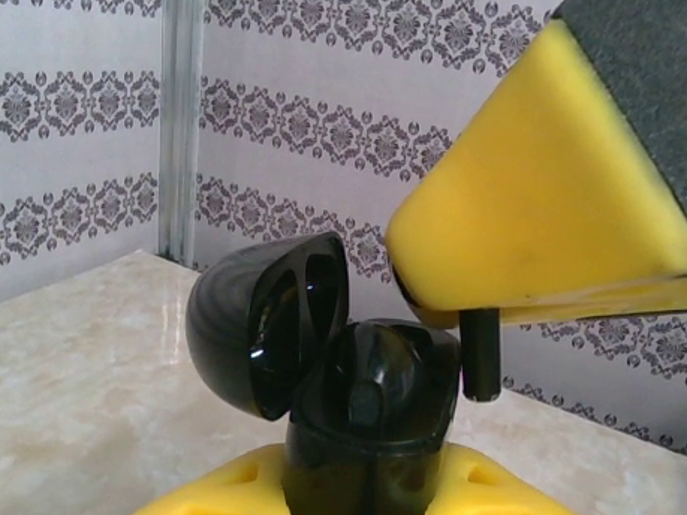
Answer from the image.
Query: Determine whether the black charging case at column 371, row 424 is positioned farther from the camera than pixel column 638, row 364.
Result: Nope.
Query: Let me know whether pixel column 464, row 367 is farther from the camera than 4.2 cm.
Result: Yep.
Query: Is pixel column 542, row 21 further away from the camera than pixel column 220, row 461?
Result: Yep.
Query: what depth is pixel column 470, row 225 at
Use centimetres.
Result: 8.1 cm.
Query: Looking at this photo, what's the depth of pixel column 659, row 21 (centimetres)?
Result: 6.9 cm.
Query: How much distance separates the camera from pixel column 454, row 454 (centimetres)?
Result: 8.3 cm.
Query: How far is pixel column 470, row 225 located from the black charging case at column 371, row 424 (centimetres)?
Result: 3.0 cm.
